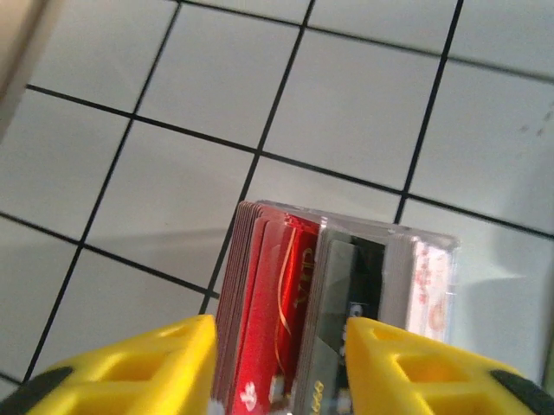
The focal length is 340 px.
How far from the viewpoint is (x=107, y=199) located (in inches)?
9.59

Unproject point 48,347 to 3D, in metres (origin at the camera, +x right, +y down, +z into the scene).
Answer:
(-0.155, 0.094, 0.231)

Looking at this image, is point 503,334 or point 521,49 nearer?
point 503,334

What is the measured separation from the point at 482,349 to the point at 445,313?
3.4 cm

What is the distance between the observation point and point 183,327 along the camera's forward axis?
0.083 metres

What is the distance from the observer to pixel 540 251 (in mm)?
202

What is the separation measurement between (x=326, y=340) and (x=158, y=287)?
0.124m

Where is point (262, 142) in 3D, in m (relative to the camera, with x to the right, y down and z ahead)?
(-0.009, -0.046, 0.236)

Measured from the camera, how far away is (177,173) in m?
0.240

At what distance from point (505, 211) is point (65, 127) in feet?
1.023

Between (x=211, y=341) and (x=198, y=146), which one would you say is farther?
(x=198, y=146)

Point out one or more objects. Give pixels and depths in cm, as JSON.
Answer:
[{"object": "tiles", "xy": [130, 216], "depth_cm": 23.9}, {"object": "credit cards", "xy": [277, 307], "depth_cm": 15.4}]

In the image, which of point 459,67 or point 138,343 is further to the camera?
point 459,67

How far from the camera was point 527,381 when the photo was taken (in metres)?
0.061

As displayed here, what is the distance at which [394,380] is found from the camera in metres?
0.060

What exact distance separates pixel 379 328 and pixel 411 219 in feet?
0.480

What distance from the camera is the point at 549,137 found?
213 mm

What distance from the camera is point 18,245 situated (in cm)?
24.6
